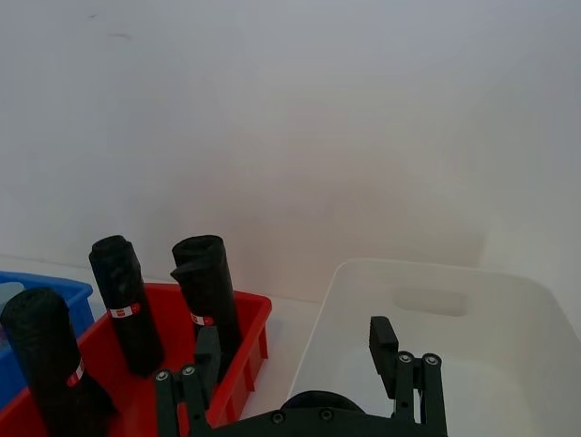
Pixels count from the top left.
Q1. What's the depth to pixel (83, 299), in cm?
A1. Depth: 44.0 centimetres.

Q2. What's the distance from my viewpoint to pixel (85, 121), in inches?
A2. Roughly 19.6 inches.

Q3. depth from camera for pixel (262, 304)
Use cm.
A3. The camera is 40.8 centimetres from pixel (262, 304).

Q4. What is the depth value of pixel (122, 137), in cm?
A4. Roughly 49.1 centimetres.

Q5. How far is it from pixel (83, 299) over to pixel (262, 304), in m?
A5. roughly 0.222 metres

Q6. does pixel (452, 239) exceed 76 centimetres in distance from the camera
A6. no

